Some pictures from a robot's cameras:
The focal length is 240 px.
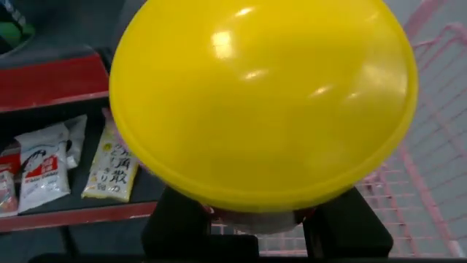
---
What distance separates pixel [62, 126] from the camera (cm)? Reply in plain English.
The camera sees pixel [62, 126] at a depth of 69.4cm.
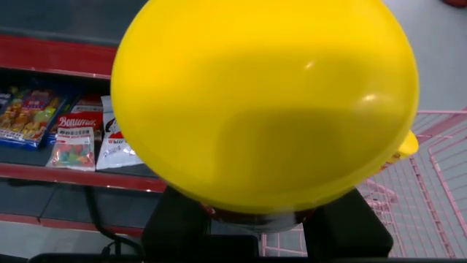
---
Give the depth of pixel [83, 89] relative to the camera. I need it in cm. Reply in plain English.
Judging by eye, pixel [83, 89] is 77.2cm from the camera.
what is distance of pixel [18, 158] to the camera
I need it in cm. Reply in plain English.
The camera sees pixel [18, 158] at a depth of 64.5cm.
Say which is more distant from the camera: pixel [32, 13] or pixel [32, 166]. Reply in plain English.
Between pixel [32, 13] and pixel [32, 166], the greater distance from the camera belongs to pixel [32, 166].
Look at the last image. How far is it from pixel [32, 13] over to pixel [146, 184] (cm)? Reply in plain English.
The real-world distance between pixel [32, 13] and pixel [146, 184] is approximately 44.9cm.
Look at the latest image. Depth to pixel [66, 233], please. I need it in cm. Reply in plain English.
The z-distance from the camera to pixel [66, 233] is 96.7cm.
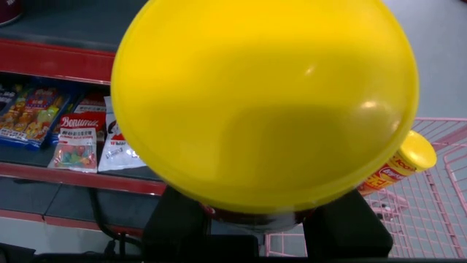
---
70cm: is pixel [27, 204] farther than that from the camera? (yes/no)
Yes
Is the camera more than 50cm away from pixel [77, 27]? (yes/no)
No
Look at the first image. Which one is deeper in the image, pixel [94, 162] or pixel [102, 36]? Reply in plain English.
Of pixel [102, 36] and pixel [94, 162], the one sitting further away is pixel [94, 162].
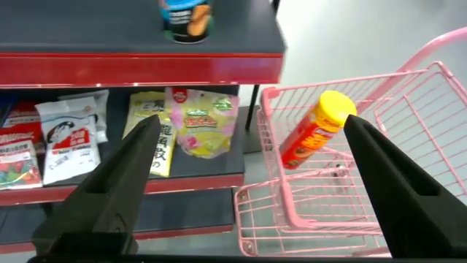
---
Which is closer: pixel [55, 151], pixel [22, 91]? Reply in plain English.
For pixel [55, 151] versus pixel [22, 91], closer to the camera is pixel [55, 151].
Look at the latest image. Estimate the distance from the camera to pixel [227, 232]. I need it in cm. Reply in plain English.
From where the picture was taken, pixel [227, 232] is about 100.8cm away.
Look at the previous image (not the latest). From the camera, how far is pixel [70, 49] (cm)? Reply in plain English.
The camera sees pixel [70, 49] at a depth of 27.5cm.
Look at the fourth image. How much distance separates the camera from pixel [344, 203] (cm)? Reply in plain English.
The z-distance from the camera to pixel [344, 203] is 117.3cm.
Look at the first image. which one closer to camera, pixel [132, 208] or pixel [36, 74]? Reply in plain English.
Between pixel [132, 208] and pixel [36, 74], the one that comes first in depth is pixel [36, 74].
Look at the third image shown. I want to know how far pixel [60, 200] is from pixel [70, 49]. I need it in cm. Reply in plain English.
The distance from pixel [60, 200] to pixel [70, 49] is 94.6cm.
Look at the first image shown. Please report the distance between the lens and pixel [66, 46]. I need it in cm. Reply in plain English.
Pixel [66, 46] lies at roughly 23.1cm from the camera.
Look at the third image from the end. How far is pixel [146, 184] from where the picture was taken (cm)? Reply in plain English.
The photo places pixel [146, 184] at a depth of 65.4cm.
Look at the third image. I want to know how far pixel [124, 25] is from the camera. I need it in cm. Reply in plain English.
Pixel [124, 25] has a depth from the camera of 30.2cm.
